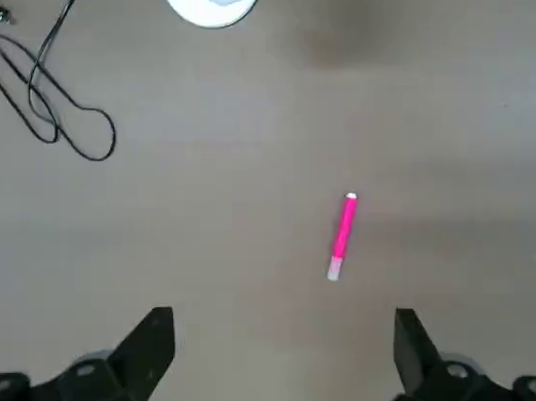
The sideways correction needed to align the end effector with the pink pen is 5.4 cm right.
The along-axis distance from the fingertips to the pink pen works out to 38.6 cm.
